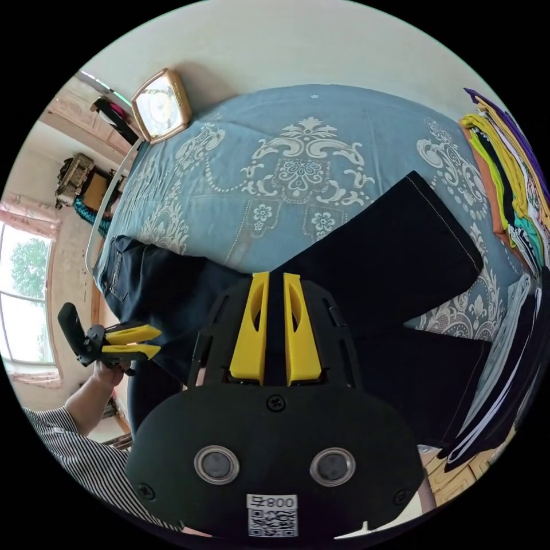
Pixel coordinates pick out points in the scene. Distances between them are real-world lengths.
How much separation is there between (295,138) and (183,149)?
0.464 m

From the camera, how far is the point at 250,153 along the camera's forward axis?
1.076 feet

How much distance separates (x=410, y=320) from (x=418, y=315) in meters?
0.015

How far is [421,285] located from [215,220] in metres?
0.415

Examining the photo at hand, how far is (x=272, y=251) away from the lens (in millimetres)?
280

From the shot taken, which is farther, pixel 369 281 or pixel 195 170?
pixel 195 170

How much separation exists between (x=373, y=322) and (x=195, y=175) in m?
0.561

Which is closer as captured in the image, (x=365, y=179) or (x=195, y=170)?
(x=365, y=179)

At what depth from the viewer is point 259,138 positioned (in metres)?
0.327

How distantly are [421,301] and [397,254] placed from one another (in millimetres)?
83

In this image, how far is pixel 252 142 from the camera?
33.2 centimetres

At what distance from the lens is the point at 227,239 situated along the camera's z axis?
313 millimetres

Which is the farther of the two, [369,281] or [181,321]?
[181,321]

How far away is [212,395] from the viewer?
0.045m

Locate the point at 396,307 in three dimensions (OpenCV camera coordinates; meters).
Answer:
(0.178, 0.040, 0.200)

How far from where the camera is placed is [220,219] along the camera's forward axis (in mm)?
325

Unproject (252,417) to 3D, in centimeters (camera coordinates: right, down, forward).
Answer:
(-0.8, 4.4, 4.0)

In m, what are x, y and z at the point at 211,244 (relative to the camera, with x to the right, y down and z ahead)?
(-0.142, -0.077, 0.325)

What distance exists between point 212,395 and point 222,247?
0.304 meters

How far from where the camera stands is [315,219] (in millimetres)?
264

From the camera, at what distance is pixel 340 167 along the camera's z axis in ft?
0.857
